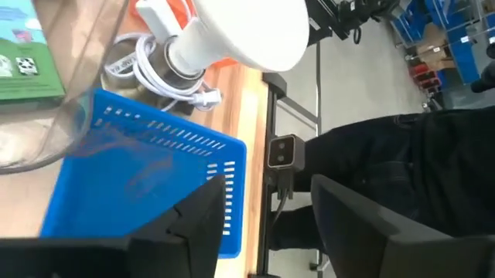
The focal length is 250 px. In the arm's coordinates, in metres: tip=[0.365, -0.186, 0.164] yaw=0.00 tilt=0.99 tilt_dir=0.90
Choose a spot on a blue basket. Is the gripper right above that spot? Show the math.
Blue basket: at (116, 201)
Going straight down, the gripper lands at: (130, 212)
Error right in the image ≈ -0.013 m
Error up in the image ≈ 0.007 m
Image right, in the arm's axes = (cos(yaw), sin(yaw)) = (cos(0.00), sin(0.00)) = (1.000, 0.000)
Image up, in the arm's axes = (-sin(yaw), cos(yaw)) = (0.000, 1.000)
Move = error right × image right + error up × image up = -0.013 × (1.000, 0.000) + 0.007 × (0.000, 1.000) = (-0.013, 0.007) m
New position = tip + move = (0.365, -0.186) + (-0.013, 0.007) = (0.352, -0.179) m
Length of the move = √((-0.013)² + 0.007²) = 0.015 m
Lined up (within 0.02 m)? 0.015 < 0.02, so yes
